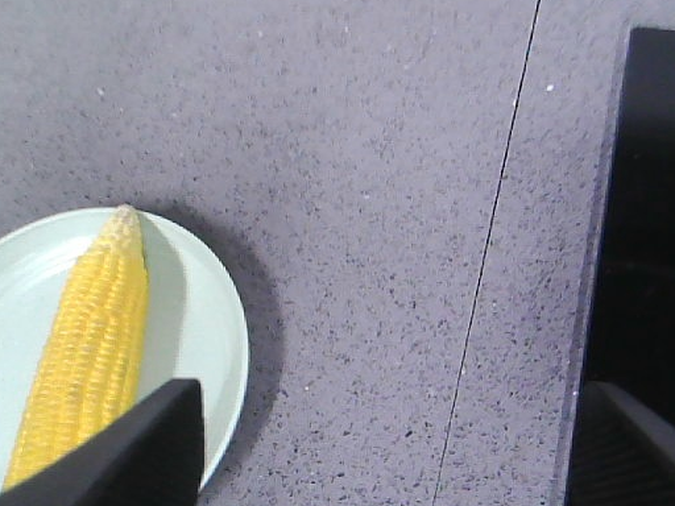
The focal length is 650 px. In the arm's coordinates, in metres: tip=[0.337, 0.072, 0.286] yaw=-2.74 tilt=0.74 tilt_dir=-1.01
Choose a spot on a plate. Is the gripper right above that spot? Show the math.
Plate: pixel (197, 331)
Spot straight below the gripper: (446, 481)
Gap right in the picture: about -0.137 m
Gap up in the picture: about 0.078 m
Picture right, in the arm's axes = (cos(yaw), sin(yaw)) = (cos(-2.74), sin(-2.74)) = (-0.920, -0.391)
Picture up, in the arm's axes = (-sin(yaw), cos(yaw)) = (0.391, -0.920)
Move = gap right * picture right + gap up * picture up = -0.137 * (-0.920, -0.391) + 0.078 * (0.391, -0.920) = (0.157, -0.018) m
Goal = tip + move = (0.337, 0.072) + (0.157, -0.018) = (0.494, 0.054) m
Distance to move = sqrt(0.157^2 + (-0.018)^2) = 0.158 m
Lined up (within 0.02 m)? 0.158 >= 0.02, so no
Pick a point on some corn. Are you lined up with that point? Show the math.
Corn: pixel (87, 370)
Spot straight below the gripper: (446, 481)
Gap right in the picture: about -0.171 m
Gap up in the picture: about 0.048 m
Picture right, in the arm's axes = (cos(yaw), sin(yaw)) = (cos(-2.74), sin(-2.74)) = (-0.920, -0.391)
Picture up, in the arm's axes = (-sin(yaw), cos(yaw)) = (0.391, -0.920)
Move = gap right * picture right + gap up * picture up = -0.171 * (-0.920, -0.391) + 0.048 * (0.391, -0.920) = (0.176, 0.023) m
Goal = tip + move = (0.337, 0.072) + (0.176, 0.023) = (0.513, 0.095) m
Distance to move = sqrt(0.176^2 + 0.023^2) = 0.177 m
Lined up (within 0.02 m)? 0.177 >= 0.02, so no
